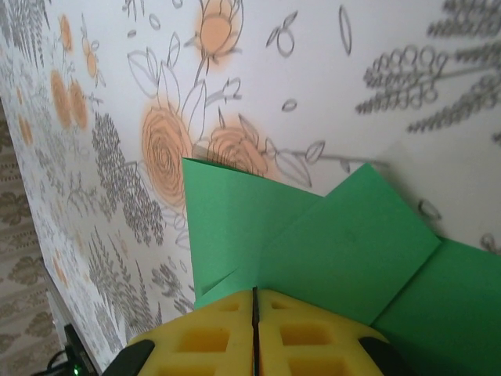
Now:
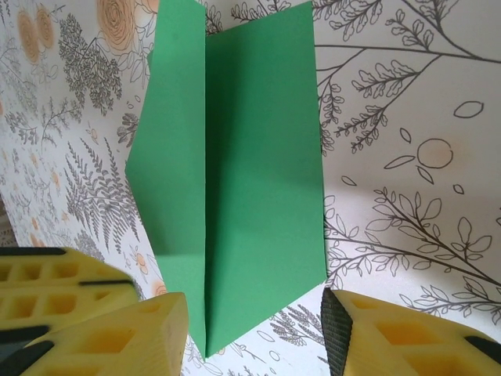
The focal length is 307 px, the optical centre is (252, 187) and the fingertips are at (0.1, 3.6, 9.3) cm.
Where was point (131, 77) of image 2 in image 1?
[177, 240]
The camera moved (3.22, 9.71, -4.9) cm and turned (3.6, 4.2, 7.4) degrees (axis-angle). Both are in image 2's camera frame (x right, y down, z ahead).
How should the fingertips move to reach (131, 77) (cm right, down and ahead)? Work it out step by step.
In image 1: (177, 240)
Lens distortion: small
Corrected for the turn = (177, 240) rotated by (-3.6, -4.2, -7.4) degrees = (161, 272)
Disparity in y = 272 - 77 = 195 px
Pixels from centre = 272 - 187 = 85 px
Depth = (focal length * move down - pixels from centre * move ahead) / disparity = (307 * 9.71 - 85 * (-4.9)) / 195 = (2980.97 - (-416.5)) / 195 = 3397.47 / 195 = 17.4 cm
Right of the camera ≈ -7.0 cm
Down from the camera ≈ -6.3 cm
Offset = (right, down, depth) - fingertips = (-7.0, -6.3, 17.4) - (0.1, 3.6, 9.3) = (-7.1, -9.9, 8.1) cm
Is that point where the fingertips would close? no
